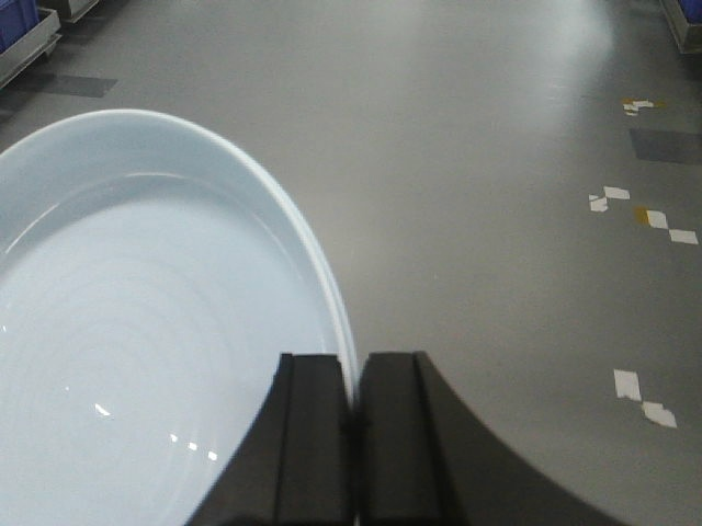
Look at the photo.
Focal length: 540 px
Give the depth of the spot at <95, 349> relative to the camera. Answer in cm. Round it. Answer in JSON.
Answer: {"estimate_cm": 16}
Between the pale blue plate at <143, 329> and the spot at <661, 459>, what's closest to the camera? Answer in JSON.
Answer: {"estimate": "pale blue plate at <143, 329>"}
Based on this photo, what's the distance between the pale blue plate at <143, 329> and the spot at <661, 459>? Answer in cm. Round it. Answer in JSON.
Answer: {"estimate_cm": 124}
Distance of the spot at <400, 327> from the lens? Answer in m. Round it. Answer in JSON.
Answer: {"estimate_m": 1.32}
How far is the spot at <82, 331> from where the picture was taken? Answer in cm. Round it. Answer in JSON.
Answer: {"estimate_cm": 16}
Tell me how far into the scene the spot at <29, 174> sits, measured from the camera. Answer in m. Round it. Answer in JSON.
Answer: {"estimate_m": 0.17}
